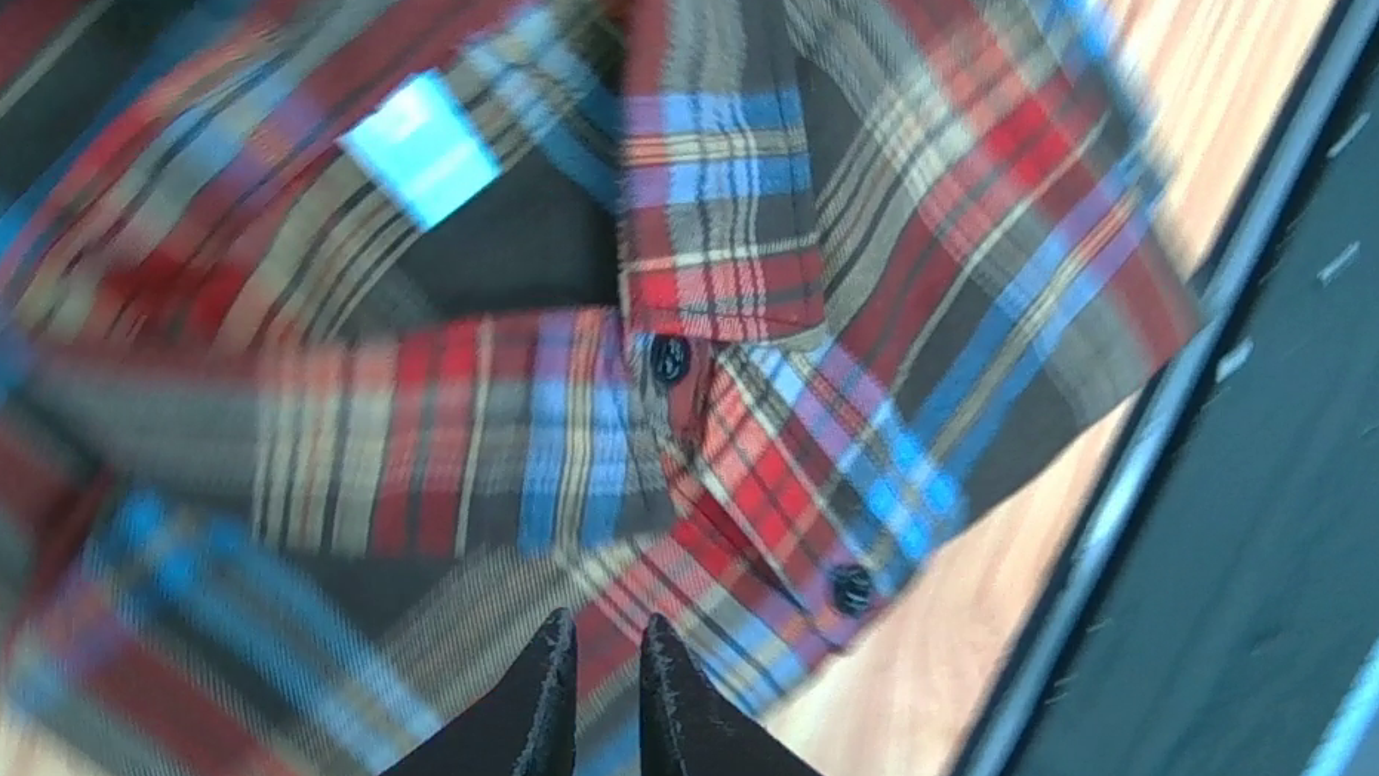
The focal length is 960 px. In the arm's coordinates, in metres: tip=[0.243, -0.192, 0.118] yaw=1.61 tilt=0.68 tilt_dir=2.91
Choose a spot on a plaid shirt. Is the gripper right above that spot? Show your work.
Plaid shirt: pixel (294, 431)
Going straight down, the gripper lands at: (539, 529)
Offset right in the image ≈ -0.053 m
Offset up in the image ≈ 0.024 m
Image right, in the arm's axes = (cos(yaw), sin(yaw)) = (cos(1.61), sin(1.61)) = (-0.039, 0.999)
Image up, in the arm's axes = (-sin(yaw), cos(yaw)) = (-0.999, -0.039)
Move = offset right * image right + offset up * image up = -0.053 * (-0.039, 0.999) + 0.024 * (-0.999, -0.039) = (-0.022, -0.054) m
Goal = tip + move = (0.243, -0.192) + (-0.022, -0.054) = (0.221, -0.246) m
Length of the move = sqrt((-0.022)^2 + (-0.054)^2) = 0.058 m
Lined up (within 0.02 m)? 0.058 >= 0.02, so no
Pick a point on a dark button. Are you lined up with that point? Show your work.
Dark button: pixel (853, 590)
Going straight down, the gripper lands at: (539, 529)
Offset right in the image ≈ 0.076 m
Offset up in the image ≈ -0.017 m
Image right, in the arm's axes = (cos(yaw), sin(yaw)) = (cos(1.61), sin(1.61)) = (-0.039, 0.999)
Image up, in the arm's axes = (-sin(yaw), cos(yaw)) = (-0.999, -0.039)
Move = offset right * image right + offset up * image up = 0.076 * (-0.039, 0.999) + (-0.017) * (-0.999, -0.039) = (0.014, 0.077) m
Goal = tip + move = (0.243, -0.192) + (0.014, 0.077) = (0.257, -0.115) m
Length of the move = sqrt(0.014^2 + 0.077^2) = 0.078 m
Lined up (within 0.02 m)? 0.078 >= 0.02, so no
